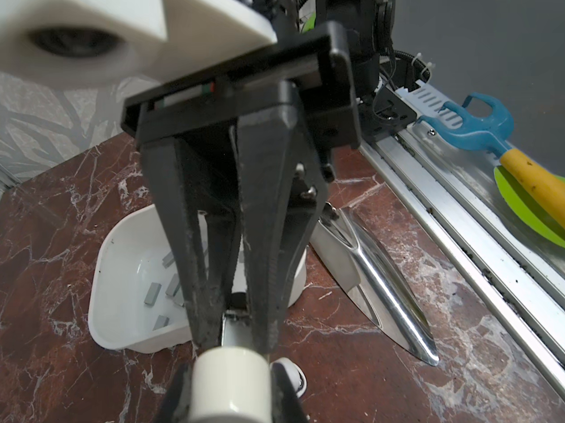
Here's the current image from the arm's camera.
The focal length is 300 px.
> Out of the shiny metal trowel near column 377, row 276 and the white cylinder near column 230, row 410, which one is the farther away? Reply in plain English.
I'd go with the shiny metal trowel.
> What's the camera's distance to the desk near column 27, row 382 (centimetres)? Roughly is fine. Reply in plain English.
34 cm or so.
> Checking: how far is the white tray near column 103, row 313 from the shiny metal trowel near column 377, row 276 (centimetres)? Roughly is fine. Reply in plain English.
Approximately 29 cm.
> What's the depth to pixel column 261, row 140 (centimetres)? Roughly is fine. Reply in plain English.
About 10 cm from the camera.
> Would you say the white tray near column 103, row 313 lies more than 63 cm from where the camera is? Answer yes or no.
no
